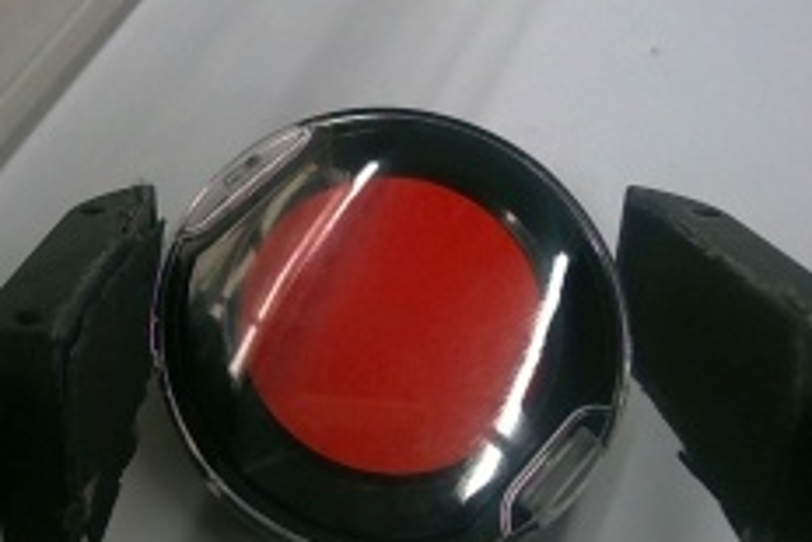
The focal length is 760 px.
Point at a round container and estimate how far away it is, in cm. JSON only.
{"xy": [390, 344], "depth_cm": 8.5}
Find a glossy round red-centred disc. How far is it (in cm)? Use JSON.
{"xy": [390, 288], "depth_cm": 8.8}
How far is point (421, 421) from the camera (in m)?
0.08
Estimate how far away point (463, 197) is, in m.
0.09
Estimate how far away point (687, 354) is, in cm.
8.3
